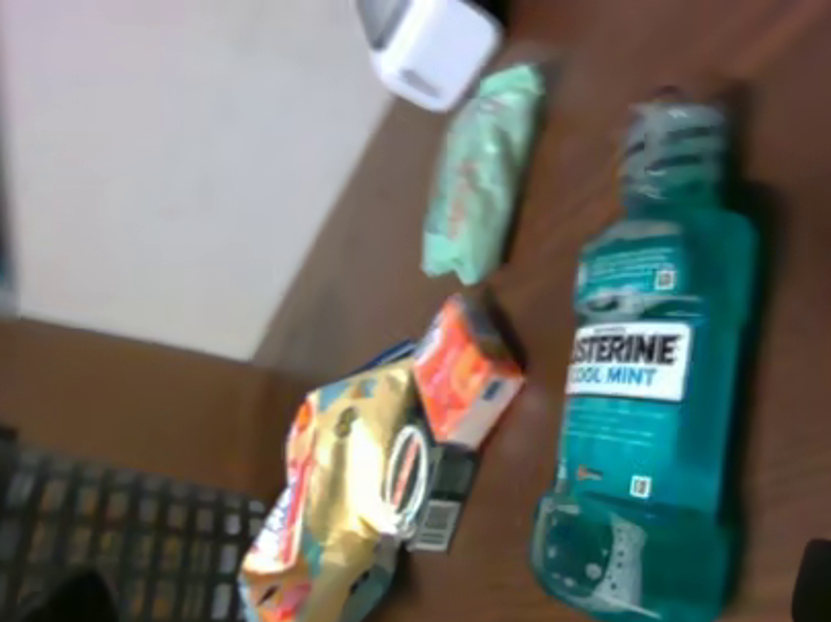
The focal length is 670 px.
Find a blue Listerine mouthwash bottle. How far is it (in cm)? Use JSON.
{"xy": [632, 547], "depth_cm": 19.9}
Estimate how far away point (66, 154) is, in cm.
73.2
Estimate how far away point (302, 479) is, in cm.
42.3
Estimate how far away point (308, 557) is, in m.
0.400
